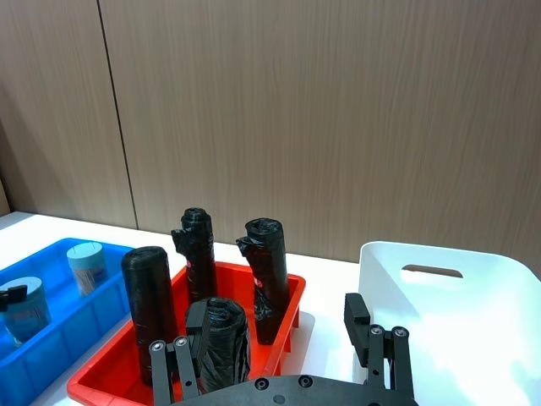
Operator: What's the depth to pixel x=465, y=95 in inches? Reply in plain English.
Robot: The z-distance from the camera to pixel x=465, y=95 is 18.9 in.
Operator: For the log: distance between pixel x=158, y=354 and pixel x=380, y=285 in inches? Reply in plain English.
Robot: Taking depth into account, pixel x=158, y=354 and pixel x=380, y=285 are 15.8 in apart.
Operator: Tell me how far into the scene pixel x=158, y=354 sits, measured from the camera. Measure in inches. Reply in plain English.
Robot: In this image, the depth of pixel x=158, y=354 is roughly 5.1 in.
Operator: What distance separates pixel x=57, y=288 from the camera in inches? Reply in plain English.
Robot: Pixel x=57, y=288 has a depth from the camera of 21.6 in.
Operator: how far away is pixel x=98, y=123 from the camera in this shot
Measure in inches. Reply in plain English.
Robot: The distance from the camera to pixel x=98, y=123 comes out to 27.3 in.
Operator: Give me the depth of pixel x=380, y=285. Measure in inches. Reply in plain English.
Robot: Along the camera's viewing axis, pixel x=380, y=285 is 18.5 in out.
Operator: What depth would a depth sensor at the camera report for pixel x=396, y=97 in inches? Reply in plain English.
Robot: From the lens, pixel x=396, y=97 is about 20.0 in away.
